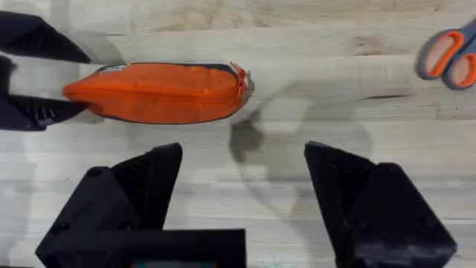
**To grasp the bag at (152, 93), what opening width is needed?**
Roughly 80 mm.

**The bag at (152, 93) — how long is it?**
Roughly 221 mm.

**From this vantage point, how far off is the bag at (152, 93)?**
Roughly 320 mm.

